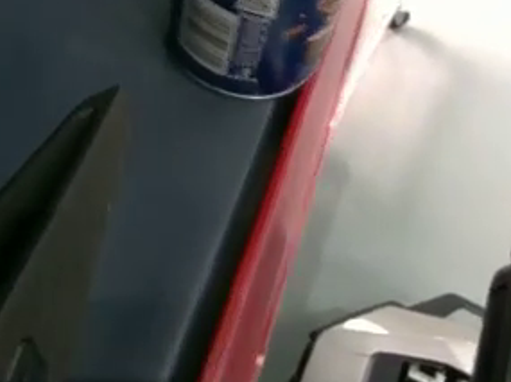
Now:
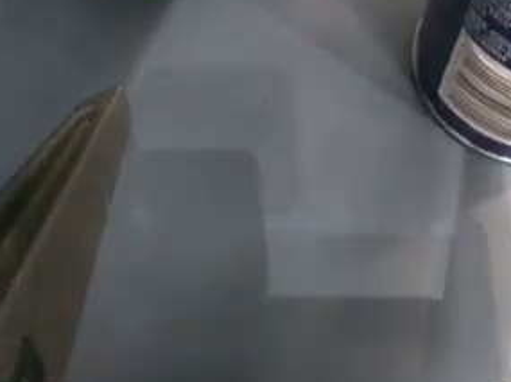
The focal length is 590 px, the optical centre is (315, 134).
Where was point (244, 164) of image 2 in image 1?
[20, 76]
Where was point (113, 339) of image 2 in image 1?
out of view
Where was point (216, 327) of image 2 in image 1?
out of view
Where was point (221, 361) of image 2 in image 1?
out of view
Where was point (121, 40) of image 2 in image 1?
out of view
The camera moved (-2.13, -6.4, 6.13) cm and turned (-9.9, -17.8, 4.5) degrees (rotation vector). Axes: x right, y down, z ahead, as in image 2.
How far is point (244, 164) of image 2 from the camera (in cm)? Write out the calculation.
Match in image 1: (20, 76)
Lens distortion: small
Without the rotation = (20, 76) rotated by (9.9, 17.8, -4.5) degrees = (212, -4)
Parallax in y = -4 - 164 = -168 px
Pixels from centre = -4 - 134 = -138 px
Depth = (focal length · move down - pixels from centre · move ahead) / parallax = (590 · (-6.4) - (-138) · 6.13) / (-168) = (-3776 - (-845.94)) / (-168) = -2930.06 / (-168) = 17.4 cm
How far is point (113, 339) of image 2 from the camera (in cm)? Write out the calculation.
Match in image 1: out of view, so can't triangulate
Estimated depth ≈ 15.7 cm
